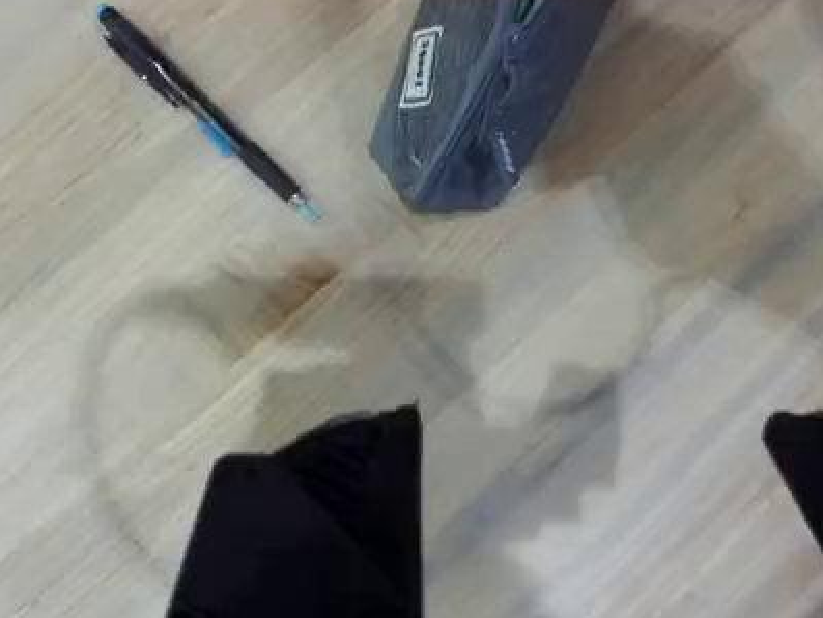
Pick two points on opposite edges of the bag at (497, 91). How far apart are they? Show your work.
Actual span ≈ 7.9 cm
Edge pixels: (405, 49), (554, 117)
Apparent span = √((554 - 405)² + (117 - 49)²) = 164 px
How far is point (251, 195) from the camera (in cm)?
38.9
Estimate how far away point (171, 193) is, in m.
0.383
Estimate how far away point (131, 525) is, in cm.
38.2
